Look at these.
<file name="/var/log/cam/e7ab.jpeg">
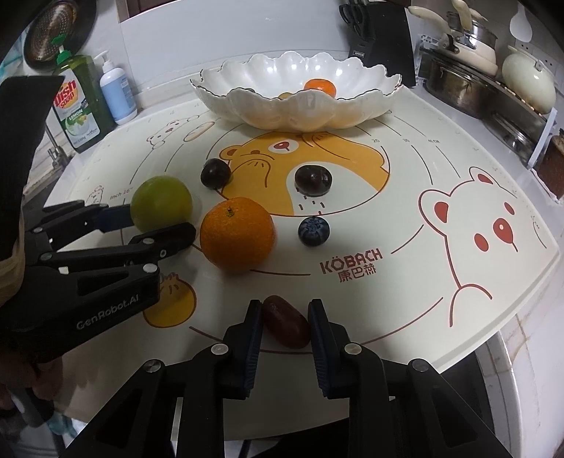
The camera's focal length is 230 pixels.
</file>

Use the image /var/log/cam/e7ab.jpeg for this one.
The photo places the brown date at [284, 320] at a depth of 106 mm.
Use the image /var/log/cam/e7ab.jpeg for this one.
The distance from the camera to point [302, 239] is 149 mm.
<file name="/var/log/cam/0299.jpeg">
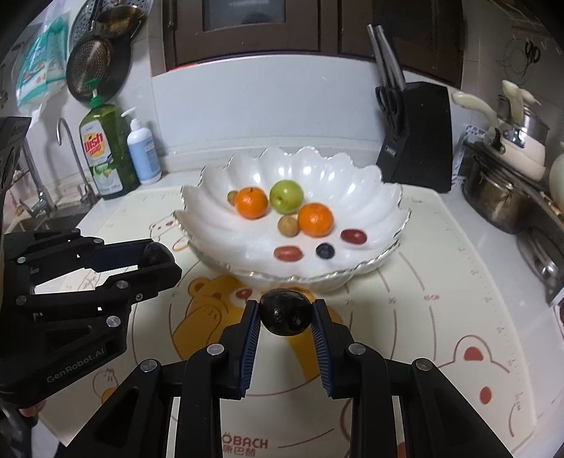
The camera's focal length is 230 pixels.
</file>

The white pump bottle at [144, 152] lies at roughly 411 mm from the camera.
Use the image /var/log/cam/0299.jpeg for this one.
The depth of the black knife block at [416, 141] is 341 mm.
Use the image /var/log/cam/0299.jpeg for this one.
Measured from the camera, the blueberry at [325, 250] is 254 mm away.
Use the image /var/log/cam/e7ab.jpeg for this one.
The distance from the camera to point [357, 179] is 196 mm.
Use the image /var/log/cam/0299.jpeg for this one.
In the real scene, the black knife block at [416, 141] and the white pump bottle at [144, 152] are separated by 549 mm, point to point.
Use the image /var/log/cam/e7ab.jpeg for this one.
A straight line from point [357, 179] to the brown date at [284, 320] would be 145 mm long.
